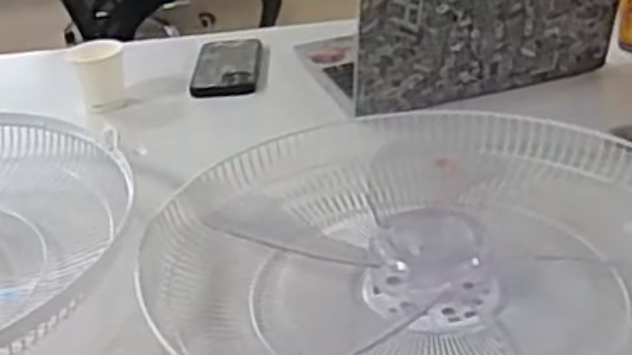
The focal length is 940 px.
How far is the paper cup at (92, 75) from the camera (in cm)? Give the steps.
Opposite edges: (95, 40), (95, 112)
Real span ≈ 8.8 cm
Apparent span = 112 - 40 = 72 px
Distance from the camera = focal length · real span / apparent span = 940 · 8.8 / 72 = 114.9 cm
